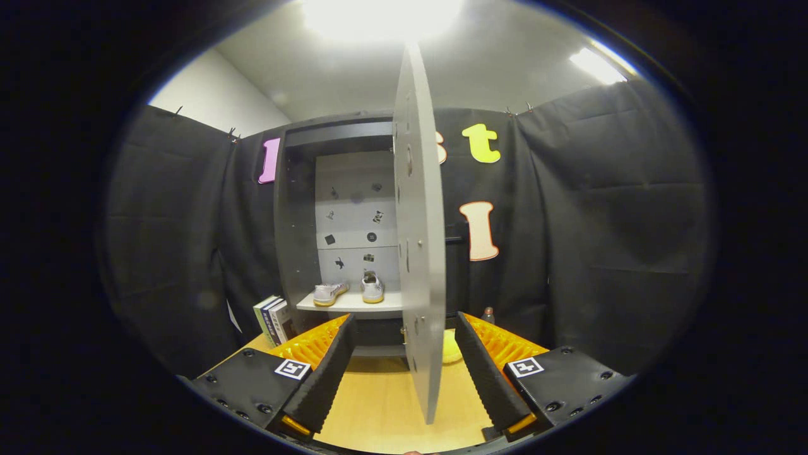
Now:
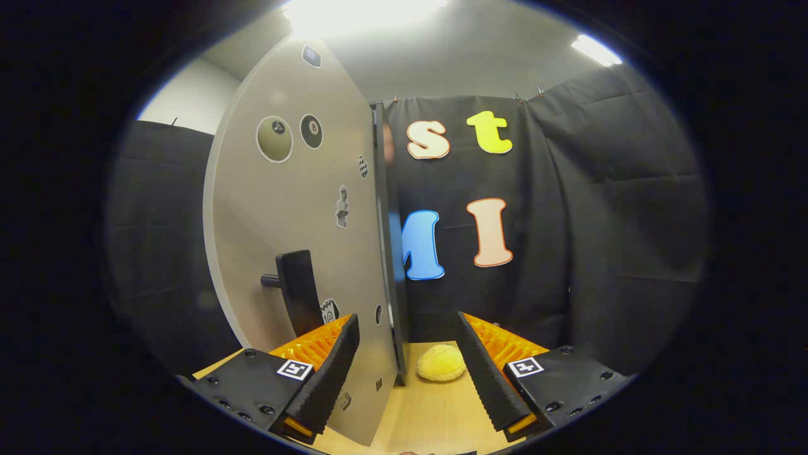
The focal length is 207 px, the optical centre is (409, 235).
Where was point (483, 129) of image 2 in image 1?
[476, 141]
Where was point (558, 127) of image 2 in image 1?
[542, 141]
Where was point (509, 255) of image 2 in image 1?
[495, 251]
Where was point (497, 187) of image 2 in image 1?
[486, 192]
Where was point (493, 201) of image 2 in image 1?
[482, 204]
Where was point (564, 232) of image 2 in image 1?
[543, 231]
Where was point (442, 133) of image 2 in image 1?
[440, 142]
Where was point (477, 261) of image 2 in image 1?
[467, 256]
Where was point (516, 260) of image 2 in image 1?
[502, 255]
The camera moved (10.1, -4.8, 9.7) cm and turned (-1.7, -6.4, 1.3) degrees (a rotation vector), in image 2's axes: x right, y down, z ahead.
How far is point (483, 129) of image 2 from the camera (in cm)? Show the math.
Match in image 1: (476, 141)
Lens distortion: too large to triangulate
Depth ≈ 77.5 cm
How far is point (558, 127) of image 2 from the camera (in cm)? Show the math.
Match in image 1: (542, 141)
Lens distortion: too large to triangulate
Depth ≈ 60.0 cm
